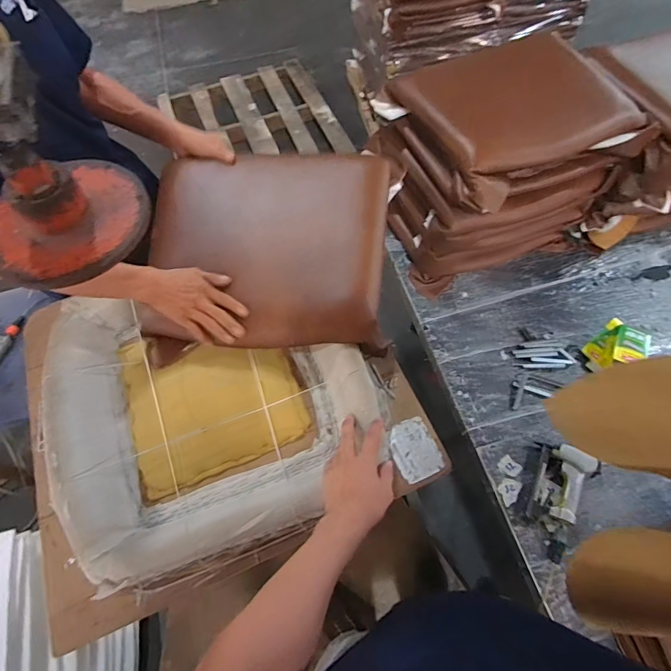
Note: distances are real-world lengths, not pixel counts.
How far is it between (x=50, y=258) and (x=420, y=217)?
37.49 inches

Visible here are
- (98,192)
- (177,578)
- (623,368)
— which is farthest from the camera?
(177,578)

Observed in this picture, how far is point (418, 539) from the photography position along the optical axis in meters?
1.307

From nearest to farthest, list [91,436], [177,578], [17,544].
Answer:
1. [177,578]
2. [91,436]
3. [17,544]

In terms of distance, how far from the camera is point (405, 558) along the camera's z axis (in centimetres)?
126.8

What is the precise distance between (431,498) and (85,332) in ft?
4.334

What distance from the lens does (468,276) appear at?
1.218m

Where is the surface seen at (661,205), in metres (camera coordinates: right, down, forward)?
(0.801, -0.319, 1.025)

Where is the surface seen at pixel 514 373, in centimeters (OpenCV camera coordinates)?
(46.5, 9.8, 108.0)

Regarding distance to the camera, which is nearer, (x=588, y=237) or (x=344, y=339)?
(x=344, y=339)

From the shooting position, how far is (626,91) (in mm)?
996

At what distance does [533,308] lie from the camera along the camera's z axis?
1168 mm

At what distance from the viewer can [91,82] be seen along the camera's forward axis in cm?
84.4

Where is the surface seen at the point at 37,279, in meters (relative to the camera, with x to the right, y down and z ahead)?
(-0.250, -0.047, 0.349)

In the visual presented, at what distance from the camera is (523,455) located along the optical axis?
983mm

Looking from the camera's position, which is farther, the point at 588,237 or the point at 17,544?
the point at 588,237

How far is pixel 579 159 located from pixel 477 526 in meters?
1.324

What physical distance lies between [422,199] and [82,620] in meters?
1.101

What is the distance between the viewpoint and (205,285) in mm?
732

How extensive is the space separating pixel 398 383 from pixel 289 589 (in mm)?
404

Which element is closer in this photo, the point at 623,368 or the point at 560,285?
the point at 623,368

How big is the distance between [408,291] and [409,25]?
141.4cm

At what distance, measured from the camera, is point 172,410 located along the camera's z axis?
0.730 meters
